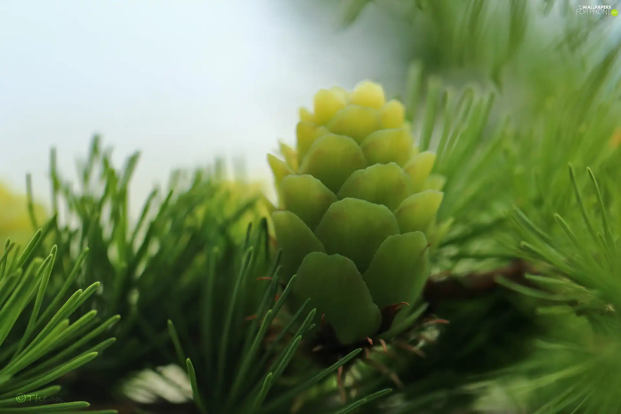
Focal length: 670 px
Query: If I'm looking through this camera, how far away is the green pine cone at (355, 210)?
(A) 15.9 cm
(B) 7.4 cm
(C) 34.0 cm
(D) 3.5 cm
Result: (B) 7.4 cm
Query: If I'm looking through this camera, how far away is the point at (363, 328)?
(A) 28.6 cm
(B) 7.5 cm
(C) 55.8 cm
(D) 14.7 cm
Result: (B) 7.5 cm
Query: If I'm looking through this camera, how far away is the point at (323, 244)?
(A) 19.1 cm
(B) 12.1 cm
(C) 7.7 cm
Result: (C) 7.7 cm
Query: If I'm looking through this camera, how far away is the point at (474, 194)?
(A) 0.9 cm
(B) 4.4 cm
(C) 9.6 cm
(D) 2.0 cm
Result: (C) 9.6 cm
